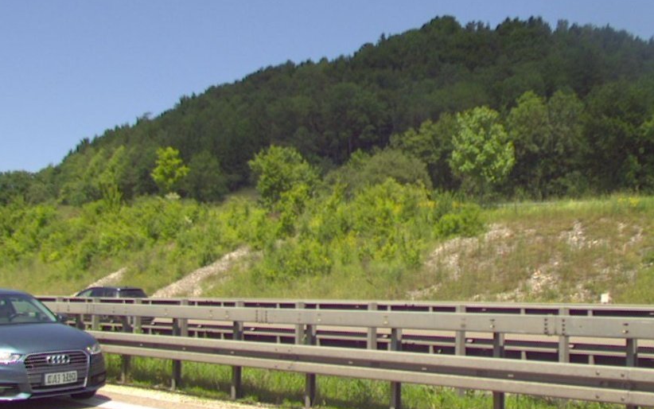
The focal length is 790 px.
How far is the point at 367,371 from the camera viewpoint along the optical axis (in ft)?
27.0

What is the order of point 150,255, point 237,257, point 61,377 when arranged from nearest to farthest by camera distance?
point 61,377
point 237,257
point 150,255

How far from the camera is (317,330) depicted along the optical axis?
11.3m

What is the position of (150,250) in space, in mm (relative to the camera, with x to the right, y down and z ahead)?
(-13385, 3448, 60635)

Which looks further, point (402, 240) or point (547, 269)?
point (402, 240)

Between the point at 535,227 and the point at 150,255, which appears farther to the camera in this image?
the point at 150,255

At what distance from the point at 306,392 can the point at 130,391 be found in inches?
122

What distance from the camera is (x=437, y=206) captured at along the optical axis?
145 ft

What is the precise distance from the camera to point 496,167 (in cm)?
4471

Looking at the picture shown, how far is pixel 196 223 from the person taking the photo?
63.7 m

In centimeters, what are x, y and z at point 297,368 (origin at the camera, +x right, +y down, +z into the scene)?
(-34, 181, 895)

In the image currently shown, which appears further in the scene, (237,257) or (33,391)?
(237,257)

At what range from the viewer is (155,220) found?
63.8m

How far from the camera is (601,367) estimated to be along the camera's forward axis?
8.04m

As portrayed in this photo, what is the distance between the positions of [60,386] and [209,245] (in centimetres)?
4365

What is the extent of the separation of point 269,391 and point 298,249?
34921 mm

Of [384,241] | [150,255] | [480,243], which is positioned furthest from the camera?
[150,255]

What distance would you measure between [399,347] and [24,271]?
64111mm

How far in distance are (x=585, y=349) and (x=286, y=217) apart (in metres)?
44.6

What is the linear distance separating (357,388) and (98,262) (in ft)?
172

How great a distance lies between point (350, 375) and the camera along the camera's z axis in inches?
332

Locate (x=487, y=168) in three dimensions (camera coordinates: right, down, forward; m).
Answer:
(9.01, -1.96, 44.63)

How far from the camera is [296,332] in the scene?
10908 mm
